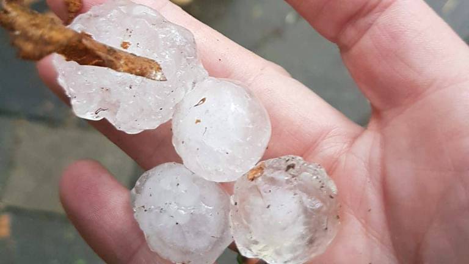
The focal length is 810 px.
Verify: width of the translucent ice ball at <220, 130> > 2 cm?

yes

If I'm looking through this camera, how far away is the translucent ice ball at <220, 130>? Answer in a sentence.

It's about 25.5 cm away.

